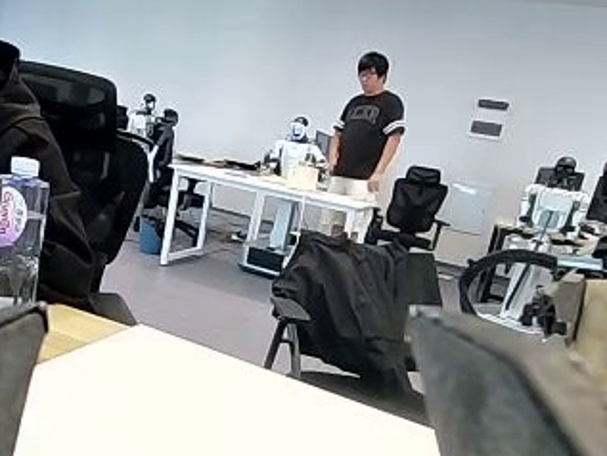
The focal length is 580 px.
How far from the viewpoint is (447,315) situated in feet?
0.297

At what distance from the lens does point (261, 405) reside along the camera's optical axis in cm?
63.4

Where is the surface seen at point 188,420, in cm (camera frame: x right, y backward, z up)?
(-11.4, -55.7, -19.3)

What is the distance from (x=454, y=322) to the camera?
8.7 cm

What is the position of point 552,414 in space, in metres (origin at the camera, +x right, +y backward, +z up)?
(0.026, -0.065, -0.020)

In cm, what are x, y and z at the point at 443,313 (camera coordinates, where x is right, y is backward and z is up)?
(2.1, -9.2, -1.3)

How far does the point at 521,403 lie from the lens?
2.72 inches

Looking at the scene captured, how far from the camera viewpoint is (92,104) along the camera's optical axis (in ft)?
3.933

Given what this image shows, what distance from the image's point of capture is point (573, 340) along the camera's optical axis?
0.929 ft

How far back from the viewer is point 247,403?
0.631 meters

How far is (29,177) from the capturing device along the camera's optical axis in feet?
2.144

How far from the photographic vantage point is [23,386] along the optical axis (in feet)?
0.268
